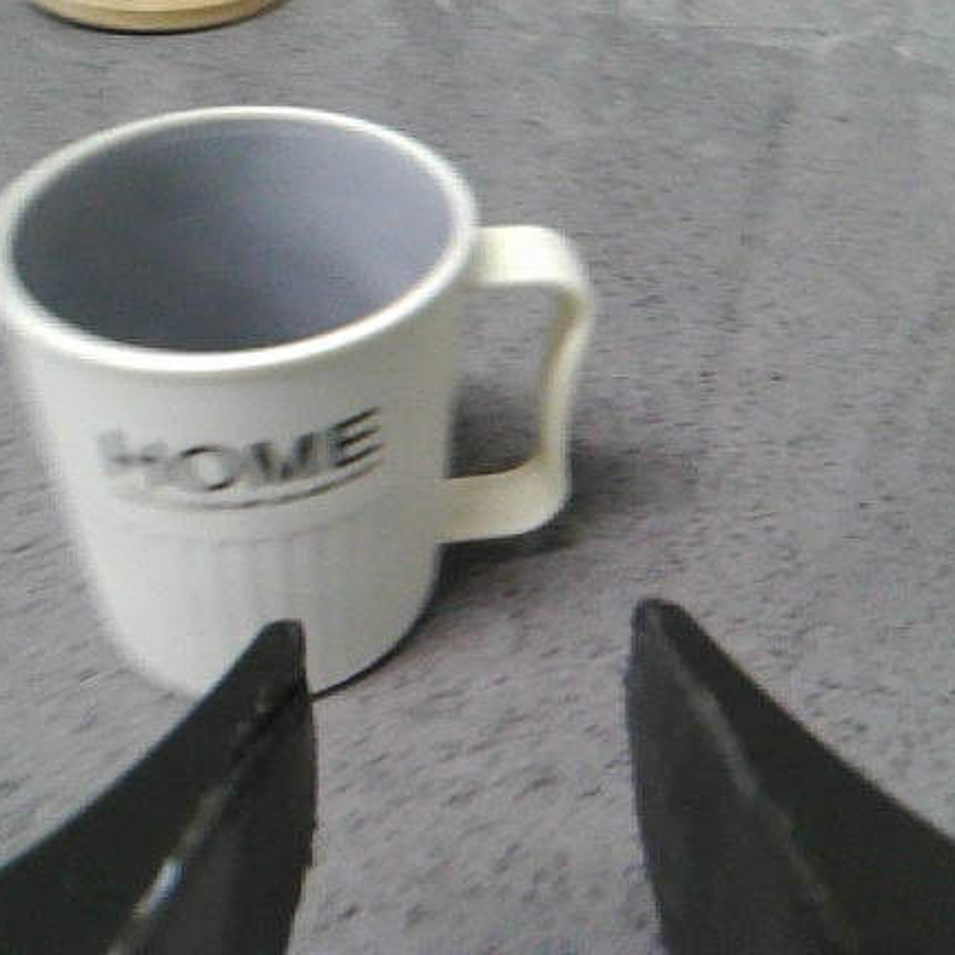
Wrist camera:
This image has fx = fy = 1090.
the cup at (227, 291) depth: 24 centimetres
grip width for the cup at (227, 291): 11 centimetres
